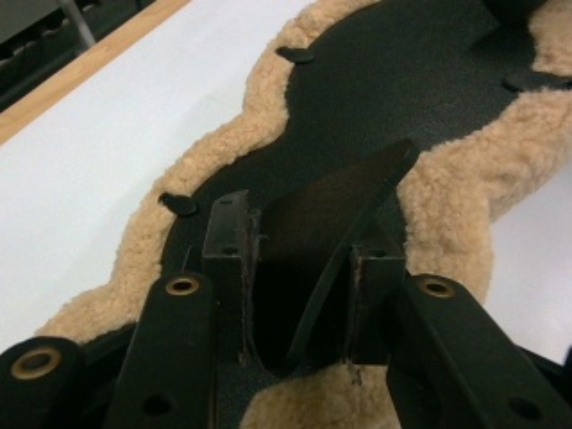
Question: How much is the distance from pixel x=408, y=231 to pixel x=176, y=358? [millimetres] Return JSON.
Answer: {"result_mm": 66}

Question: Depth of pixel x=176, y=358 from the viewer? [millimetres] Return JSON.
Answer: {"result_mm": 55}

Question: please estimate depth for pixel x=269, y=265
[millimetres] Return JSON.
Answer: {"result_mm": 94}

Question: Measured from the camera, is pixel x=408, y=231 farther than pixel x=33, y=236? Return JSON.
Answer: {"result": false}

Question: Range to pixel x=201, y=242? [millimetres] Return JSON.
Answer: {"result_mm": 135}

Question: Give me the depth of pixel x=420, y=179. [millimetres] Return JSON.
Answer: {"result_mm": 104}

